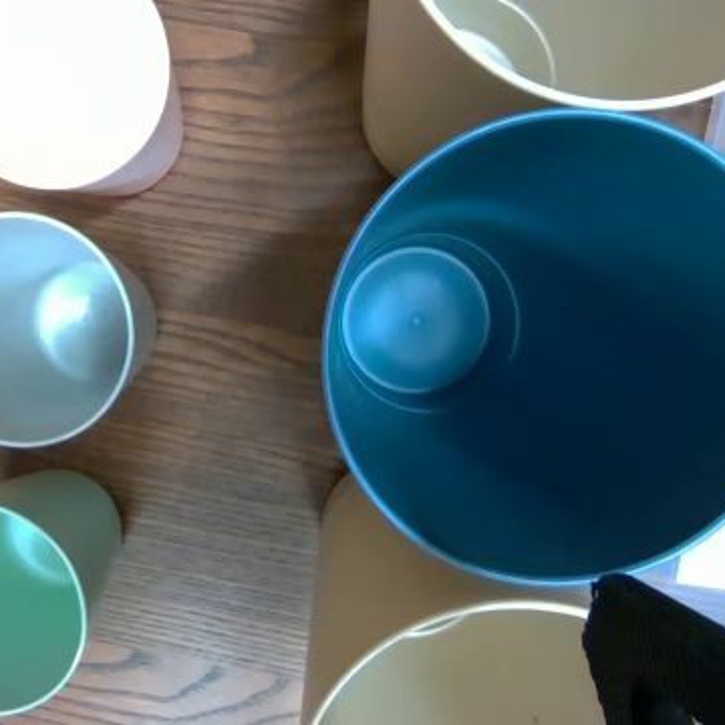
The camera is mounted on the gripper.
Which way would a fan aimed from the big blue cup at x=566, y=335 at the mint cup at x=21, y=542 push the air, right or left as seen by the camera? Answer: Left.
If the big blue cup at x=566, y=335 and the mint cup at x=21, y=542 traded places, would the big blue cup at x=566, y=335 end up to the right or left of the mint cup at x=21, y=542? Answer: Left.
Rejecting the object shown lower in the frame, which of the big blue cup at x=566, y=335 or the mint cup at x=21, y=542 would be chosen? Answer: The big blue cup.
